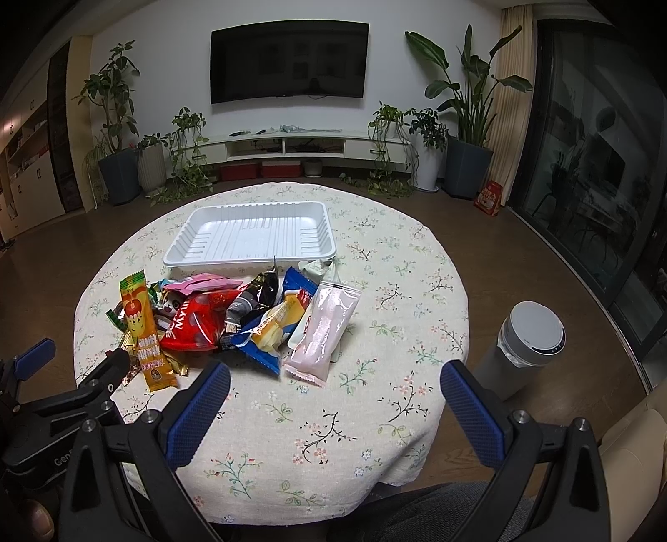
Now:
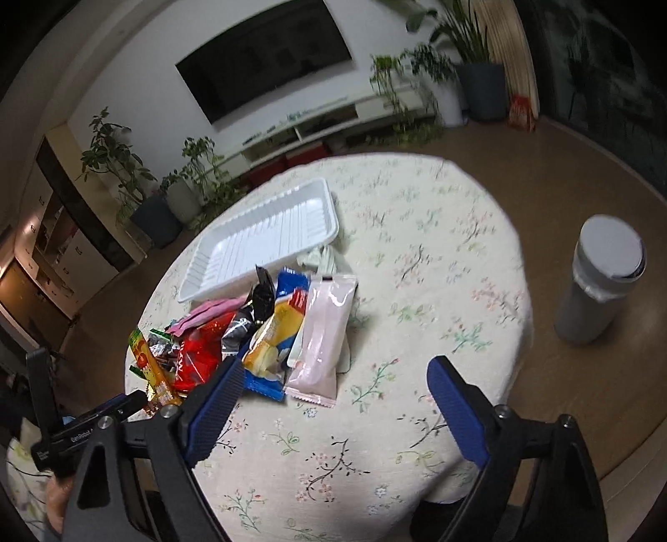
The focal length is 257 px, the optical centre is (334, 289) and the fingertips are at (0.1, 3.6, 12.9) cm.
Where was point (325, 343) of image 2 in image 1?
[329, 335]
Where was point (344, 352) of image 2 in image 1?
[337, 346]
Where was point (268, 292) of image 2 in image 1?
[276, 282]
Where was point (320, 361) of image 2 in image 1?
[323, 347]
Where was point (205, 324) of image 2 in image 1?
[211, 292]
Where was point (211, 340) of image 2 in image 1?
[213, 309]
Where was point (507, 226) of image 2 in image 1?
[462, 289]
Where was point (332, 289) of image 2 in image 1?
[341, 295]
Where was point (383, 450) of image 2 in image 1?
[367, 423]
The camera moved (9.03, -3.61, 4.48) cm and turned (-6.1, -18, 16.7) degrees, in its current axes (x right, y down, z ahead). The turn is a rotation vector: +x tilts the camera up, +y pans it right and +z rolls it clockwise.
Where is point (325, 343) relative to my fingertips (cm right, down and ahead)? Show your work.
Same point in image 1: (329, 335)
Lens distortion: small
Corrected for the turn = (329, 335) rotated by (6.1, 18, -16.7) degrees = (421, 296)
Disparity in x = 421 - 325 = 96 px
Pixels from centre = 421 - 334 = 87 px
Depth = (focal length × move right - pixels from centre × move ahead) / disparity = (257 × 9.03 - 87 × 4.48) / 96 = (2320.71 - 389.76) / 96 = 1930.95 / 96 = 20.1 cm
Right of the camera = (x - centre x) × depth / focal length = (325 - 334) × 20.1 / 257 = -0.7 cm
Down from the camera = (y - centre y) × depth / focal length = (343 - 289) × 20.1 / 257 = 4.2 cm
From the fingertips = (right, down, depth) - fingertips = (-0.7, 4.2, 20.1) - (0.1, 3.6, 12.9) = (-0.8, 0.6, 7.2) cm
Between the fingers? no
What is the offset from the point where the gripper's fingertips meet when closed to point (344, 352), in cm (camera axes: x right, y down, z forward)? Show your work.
Same point in image 1: (337, 346)
Lens distortion: small
Corrected for the turn = (337, 346) rotated by (6.1, 18, -16.7) degrees = (432, 305)
Disparity in x = 432 - 344 = 88 px
Pixels from centre = 432 - 334 = 98 px
Depth = (focal length × move right - pixels from centre × move ahead) / disparity = (257 × 9.03 - 98 × 4.48) / 88 = (2320.71 - 439.04) / 88 = 1881.67 / 88 = 21.4 cm
Right of the camera = (x - centre x) × depth / focal length = (344 - 334) × 21.4 / 257 = 0.8 cm
Down from the camera = (y - centre y) × depth / focal length = (352 - 289) × 21.4 / 257 = 5.2 cm
From the fingertips = (right, down, depth) - fingertips = (0.8, 5.2, 21.4) - (0.1, 3.6, 12.9) = (0.7, 1.6, 8.5) cm
Between the fingers? no
